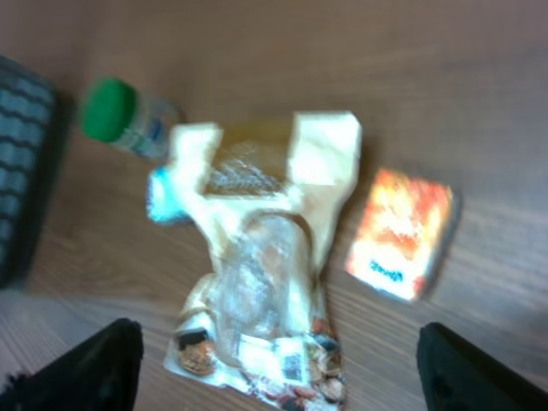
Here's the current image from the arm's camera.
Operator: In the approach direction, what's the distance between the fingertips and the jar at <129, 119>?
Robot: around 11.4 inches
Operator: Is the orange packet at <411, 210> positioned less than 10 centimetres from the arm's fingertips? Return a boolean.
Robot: false
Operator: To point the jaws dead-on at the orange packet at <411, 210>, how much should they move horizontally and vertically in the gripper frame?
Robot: right 3.1 inches / down 1.2 inches
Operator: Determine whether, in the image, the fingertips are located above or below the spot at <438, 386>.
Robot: above
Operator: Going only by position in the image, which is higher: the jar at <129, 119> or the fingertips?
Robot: the jar at <129, 119>
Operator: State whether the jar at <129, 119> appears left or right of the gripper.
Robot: left
